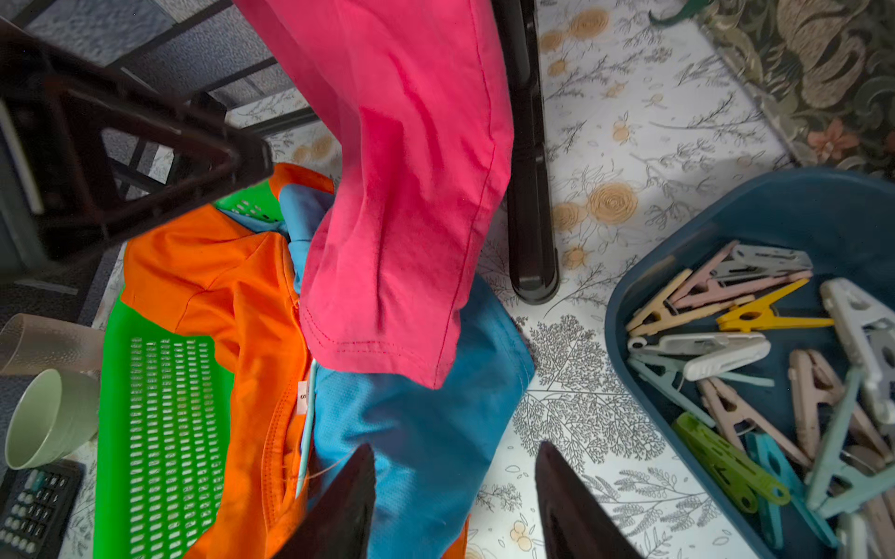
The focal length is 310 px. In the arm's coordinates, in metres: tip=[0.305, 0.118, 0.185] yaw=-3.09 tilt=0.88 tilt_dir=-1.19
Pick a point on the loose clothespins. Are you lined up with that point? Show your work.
Loose clothespins: at (755, 333)
Spot straight below the gripper: (536, 427)
Offset right in the picture ≈ 0.149 m
Offset up in the picture ≈ 0.058 m
Picture right, in the arm's axes = (cos(yaw), sin(yaw)) = (cos(-3.09), sin(-3.09)) = (-0.999, -0.052)
Picture up, in the arm's axes = (-sin(yaw), cos(yaw)) = (0.052, -0.999)
Move = offset right × picture right + offset up × picture up = 0.149 × (-0.999, -0.052) + 0.058 × (0.052, -0.999) = (-0.146, -0.066) m
Goal = tip + move = (0.305, 0.118) + (-0.146, -0.066) = (0.159, 0.052) m
Length of the move = √((-0.146)² + (-0.066)²) = 0.160 m
Lined up (within 0.02 m)? 0.160 ≥ 0.02, so no
